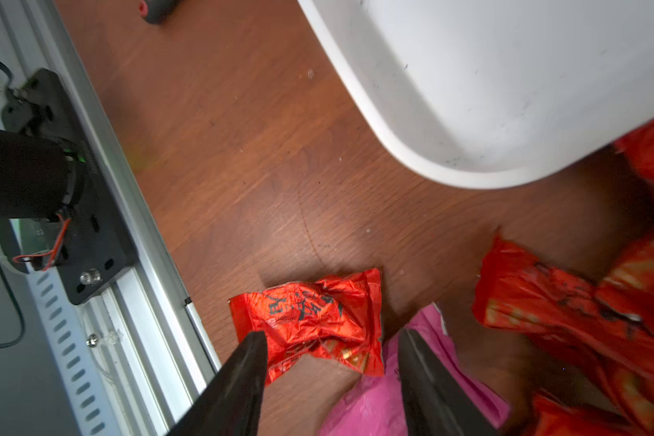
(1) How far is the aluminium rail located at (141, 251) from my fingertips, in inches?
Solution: 7.7 inches
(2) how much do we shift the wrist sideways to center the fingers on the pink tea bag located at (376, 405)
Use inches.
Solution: 0.8 inches to the right
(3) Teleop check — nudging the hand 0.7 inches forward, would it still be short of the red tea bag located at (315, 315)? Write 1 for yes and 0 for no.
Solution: 1
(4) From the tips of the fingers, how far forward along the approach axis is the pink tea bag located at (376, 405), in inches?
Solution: 0.6 inches
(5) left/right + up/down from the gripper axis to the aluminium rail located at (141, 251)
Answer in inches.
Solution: 6.2 inches to the left, 1.7 inches down
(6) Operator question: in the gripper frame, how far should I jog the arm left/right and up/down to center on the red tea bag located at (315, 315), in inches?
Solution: 0.5 inches to the left, 1.4 inches down
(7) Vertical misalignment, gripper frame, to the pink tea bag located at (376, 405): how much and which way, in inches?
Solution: 2.5 inches down
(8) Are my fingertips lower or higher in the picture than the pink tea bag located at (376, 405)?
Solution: higher
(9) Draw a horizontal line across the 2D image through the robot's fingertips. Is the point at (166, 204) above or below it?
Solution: above
